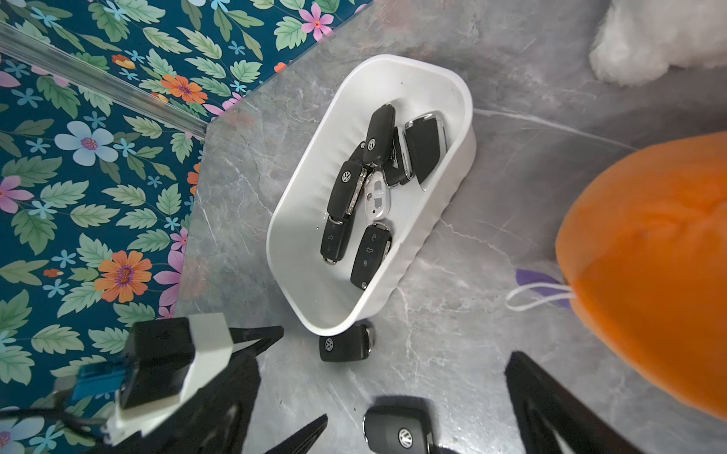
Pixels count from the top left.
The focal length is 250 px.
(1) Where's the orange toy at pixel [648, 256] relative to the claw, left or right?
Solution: Right
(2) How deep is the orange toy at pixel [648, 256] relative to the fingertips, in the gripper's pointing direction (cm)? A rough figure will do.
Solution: 2 cm
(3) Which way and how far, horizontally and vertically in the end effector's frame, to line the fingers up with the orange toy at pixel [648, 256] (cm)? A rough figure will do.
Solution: Right 11 cm, up 3 cm
